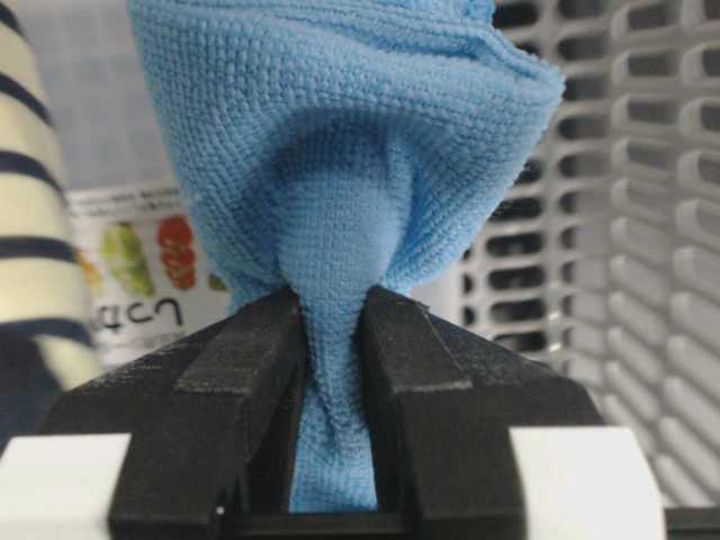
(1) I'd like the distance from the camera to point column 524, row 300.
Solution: approximately 29.1 centimeters
